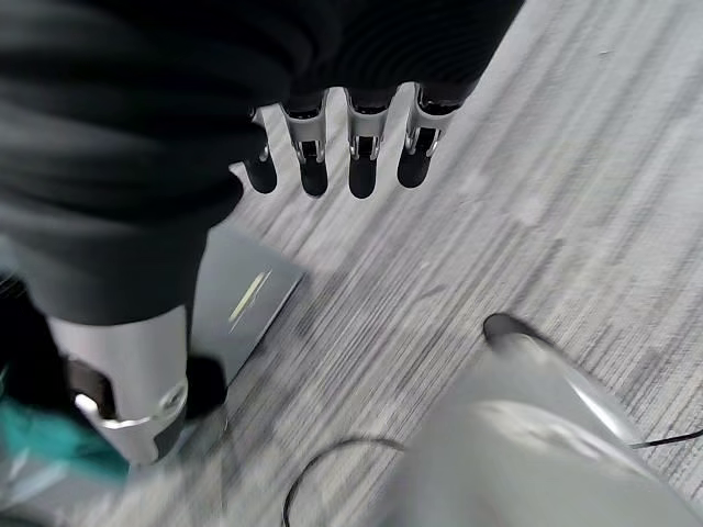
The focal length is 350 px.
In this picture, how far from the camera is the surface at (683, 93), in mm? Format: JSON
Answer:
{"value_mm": 540}
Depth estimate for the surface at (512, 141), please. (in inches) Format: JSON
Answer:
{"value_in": 24.4}
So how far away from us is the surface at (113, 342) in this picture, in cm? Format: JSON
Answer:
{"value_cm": 6.9}
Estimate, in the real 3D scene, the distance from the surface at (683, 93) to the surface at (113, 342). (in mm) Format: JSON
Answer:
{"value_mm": 821}
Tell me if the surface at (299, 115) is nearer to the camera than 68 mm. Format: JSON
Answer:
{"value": false}
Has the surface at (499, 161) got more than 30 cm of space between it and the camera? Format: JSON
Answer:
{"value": true}
